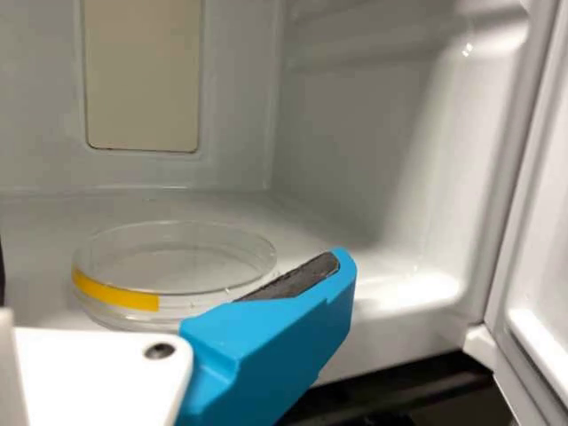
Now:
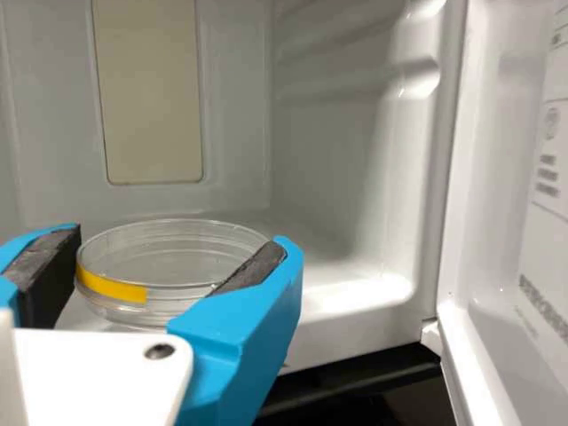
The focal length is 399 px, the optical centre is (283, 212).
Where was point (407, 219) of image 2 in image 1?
[462, 205]
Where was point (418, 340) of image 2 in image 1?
[460, 347]
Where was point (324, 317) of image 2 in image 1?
[359, 320]
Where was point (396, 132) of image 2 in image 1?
[457, 97]
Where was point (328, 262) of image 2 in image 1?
[353, 248]
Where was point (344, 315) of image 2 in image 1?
[383, 319]
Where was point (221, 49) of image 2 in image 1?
out of view
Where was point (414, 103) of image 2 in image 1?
[487, 61]
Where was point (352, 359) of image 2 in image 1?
[385, 369]
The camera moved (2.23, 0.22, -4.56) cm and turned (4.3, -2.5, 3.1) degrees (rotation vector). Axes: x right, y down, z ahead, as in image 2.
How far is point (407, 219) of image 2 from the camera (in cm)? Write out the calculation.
Match in image 1: (462, 205)
Lens distortion: small
With the camera's turn undone = (462, 205) rotated by (-4.3, 2.5, -3.1) degrees = (484, 225)
Parallax in x = 484 - 407 = 77 px
Pixels from centre = 484 - 283 = 201 px
Depth = (focal length * move right - pixels from centre * move ahead) / parallax = (399 * 2.23 - 201 * (-4.56)) / 77 = (889.77 - (-916.56)) / 77 = 1806.33 / 77 = 23.5 cm
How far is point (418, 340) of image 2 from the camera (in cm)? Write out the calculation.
Match in image 1: (460, 347)
Lens distortion: small
With the camera's turn undone = (460, 347) rotated by (-4.3, 2.5, -3.1) degrees = (495, 374)
Parallax in x = 495 - 418 = 77 px
Pixels from centre = 495 - 283 = 212 px
Depth = (focal length * move right - pixels from centre * move ahead) / parallax = (399 * 2.23 - 212 * (-4.56)) / 77 = (889.77 - (-966.72)) / 77 = 1856.49 / 77 = 24.1 cm
